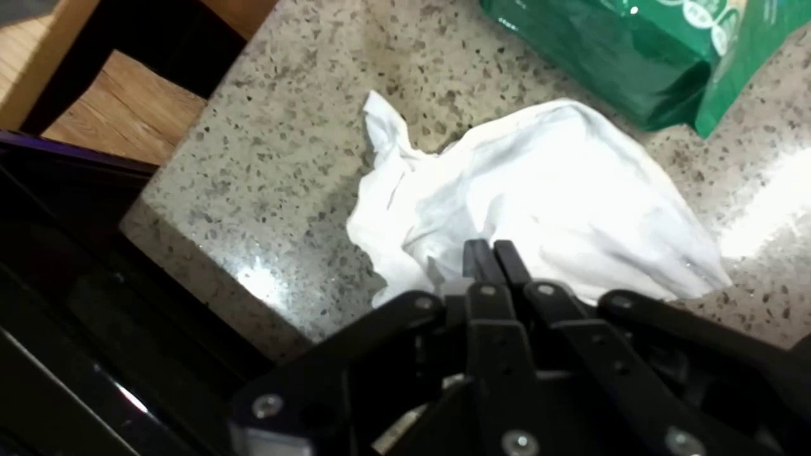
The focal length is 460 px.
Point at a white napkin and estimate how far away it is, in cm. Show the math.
Location: (545, 182)
Edges: (358, 199), (680, 195)
Apparent size = √((680 − 358)² + (199 − 195)²) = 322 px
Real size ≈ 12.5 cm
Depth = focal length × real size ÷ apparent size = 460 × 12.5 ÷ 322 = 17.9 cm
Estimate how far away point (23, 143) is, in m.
0.250
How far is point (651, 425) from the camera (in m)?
0.072
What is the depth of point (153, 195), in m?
0.213
